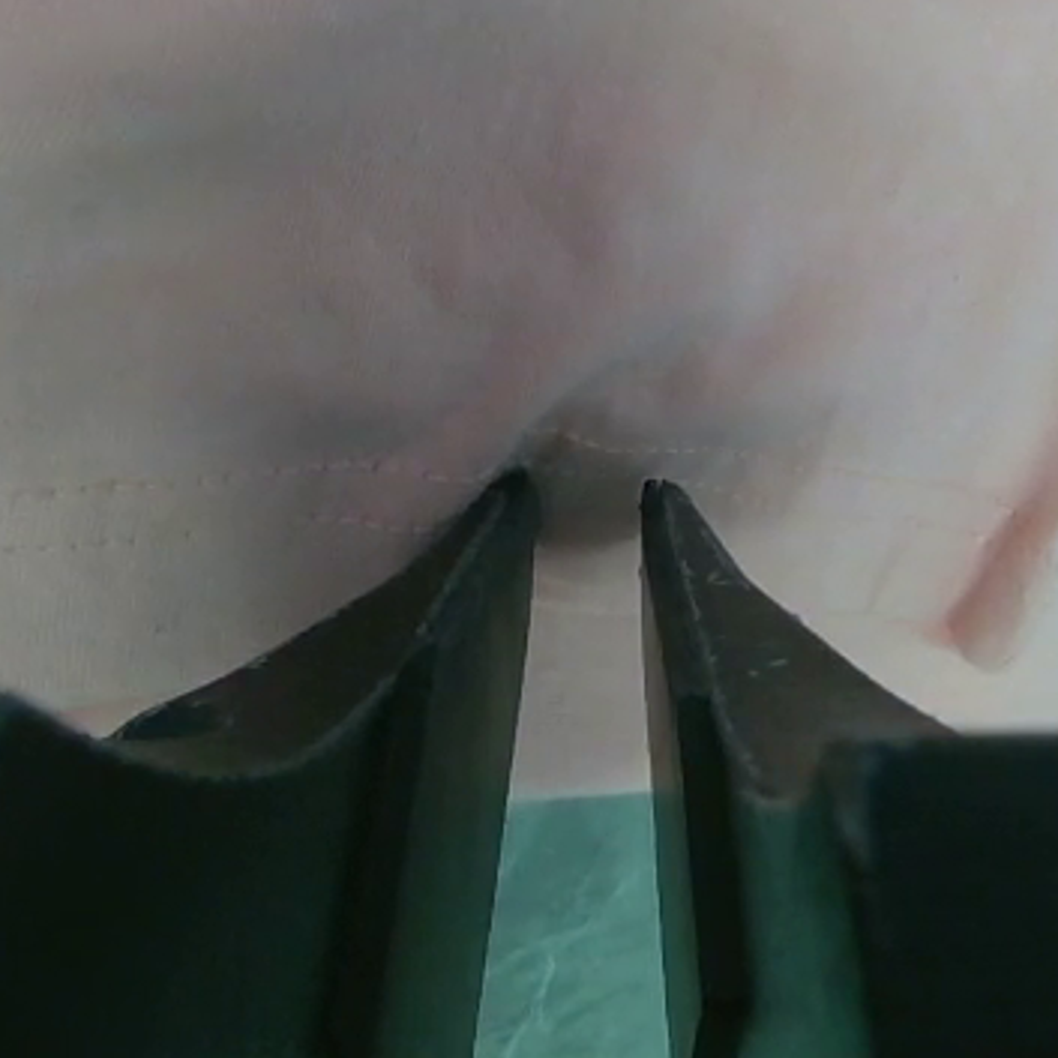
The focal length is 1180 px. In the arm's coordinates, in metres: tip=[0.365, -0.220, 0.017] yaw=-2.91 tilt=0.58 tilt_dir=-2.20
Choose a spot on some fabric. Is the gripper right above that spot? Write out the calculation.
Fabric: at (951, 103)
Spot straight below the gripper: (556, 473)
Error right in the image ≈ 0.055 m
Error up in the image ≈ 0.043 m
Image right, in the arm's axes = (cos(yaw), sin(yaw)) = (cos(-2.91), sin(-2.91)) = (-0.973, -0.230)
Image up, in the arm's axes = (-sin(yaw), cos(yaw)) = (0.230, -0.973)
Move = error right · image right + error up · image up = 0.055 · (-0.973, -0.230) + 0.043 · (0.230, -0.973) = (-0.044, -0.054) m
Target = tip + move = (0.365, -0.220) + (-0.044, -0.054) = (0.321, -0.274) m
Distance to move = √((-0.044)² + (-0.054)²) = 0.070 m
Lined up (within 0.02 m)? 0.070 ≥ 0.02, so no
